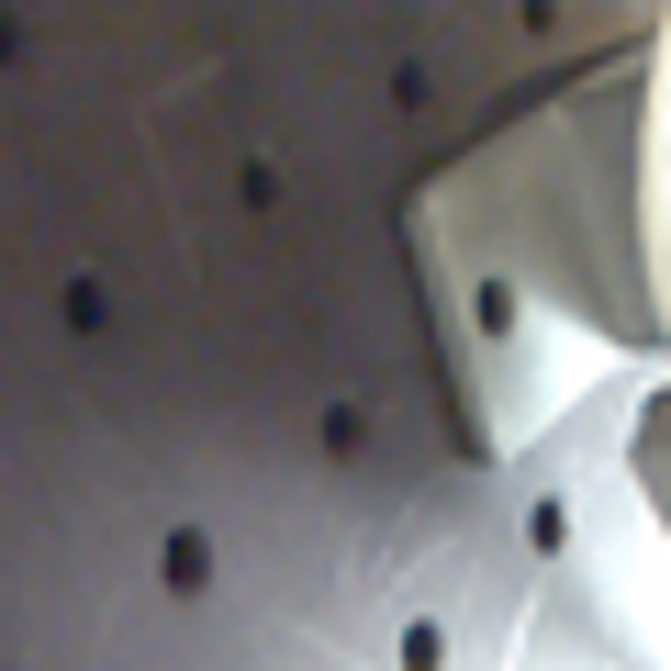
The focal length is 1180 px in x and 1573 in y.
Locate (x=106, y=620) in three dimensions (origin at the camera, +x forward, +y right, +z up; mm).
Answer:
(125, -25, -23)

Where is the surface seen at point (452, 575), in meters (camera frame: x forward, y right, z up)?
(0.150, 0.015, -0.023)

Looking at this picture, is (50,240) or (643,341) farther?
(643,341)

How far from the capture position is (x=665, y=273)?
0.438 ft

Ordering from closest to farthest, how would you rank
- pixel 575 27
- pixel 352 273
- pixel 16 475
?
pixel 16 475 → pixel 352 273 → pixel 575 27

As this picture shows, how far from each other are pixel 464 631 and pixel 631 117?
0.055m

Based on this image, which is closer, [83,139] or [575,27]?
[83,139]

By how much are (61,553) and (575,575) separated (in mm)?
74

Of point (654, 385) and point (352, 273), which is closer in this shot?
point (352, 273)

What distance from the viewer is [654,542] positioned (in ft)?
0.555

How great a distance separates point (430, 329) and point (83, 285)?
0.147 feet

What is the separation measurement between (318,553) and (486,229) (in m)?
0.038

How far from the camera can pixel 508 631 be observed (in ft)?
0.506

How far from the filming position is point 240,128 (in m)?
0.136

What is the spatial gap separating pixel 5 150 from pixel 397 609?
0.063 metres

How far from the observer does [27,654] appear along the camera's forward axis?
120 millimetres

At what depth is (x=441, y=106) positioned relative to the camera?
0.497ft

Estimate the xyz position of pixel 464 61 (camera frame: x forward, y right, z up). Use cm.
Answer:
(15.3, 1.7, 2.7)

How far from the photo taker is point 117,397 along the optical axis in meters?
0.127

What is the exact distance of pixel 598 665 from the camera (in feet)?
0.533

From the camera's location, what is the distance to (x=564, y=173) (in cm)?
15.8

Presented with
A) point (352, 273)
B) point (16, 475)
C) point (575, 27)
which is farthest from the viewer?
point (575, 27)

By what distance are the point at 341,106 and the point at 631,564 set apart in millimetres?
67
